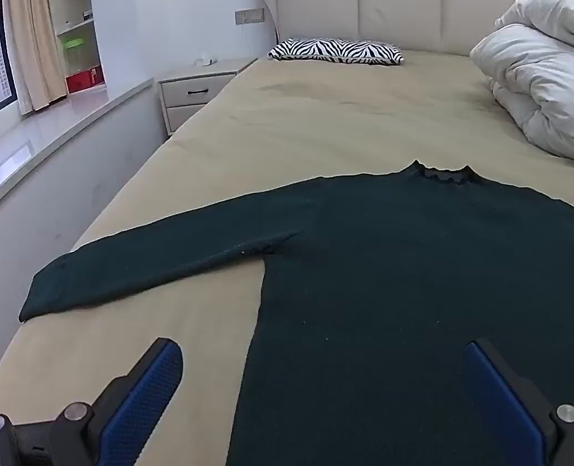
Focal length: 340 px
Which sits closer to the camera, the dark green sweater at x=403, y=300 or the point at x=332, y=44, in this frame? the dark green sweater at x=403, y=300
What is the distance between the camera and the point at x=184, y=444? Round it. Don't use digits. twenty-two centimetres
What's the depth of the point at x=486, y=319 in this frame? Round it. Don't use digits. twenty-seven centimetres
